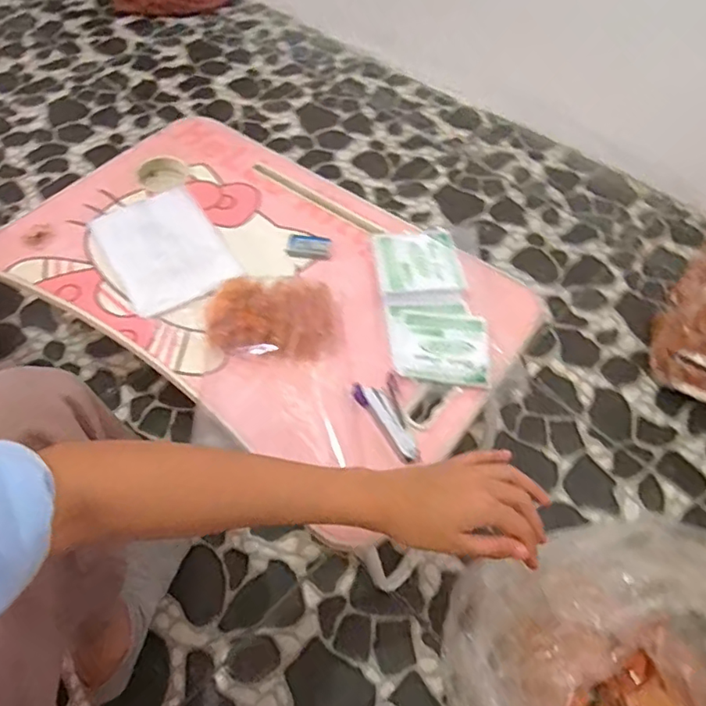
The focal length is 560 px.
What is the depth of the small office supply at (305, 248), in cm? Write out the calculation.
Endpoints: (286, 243), (331, 249)
Actual size: about 5.7 cm
Size in the image = sqrt((331 - 286)^2 + (249 - 243)^2) = 45 px
Depth = focal length * actual size / size in the image = 560 * 5.7 / 45 = 70.9 cm
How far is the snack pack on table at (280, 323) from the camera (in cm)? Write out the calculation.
Endpoints: (204, 318), (340, 318)
Actual size: about 14.7 cm
Size in the image = 340 - 204 = 136 px
Depth = focal length * actual size / size in the image = 560 * 14.7 / 136 = 60.5 cm
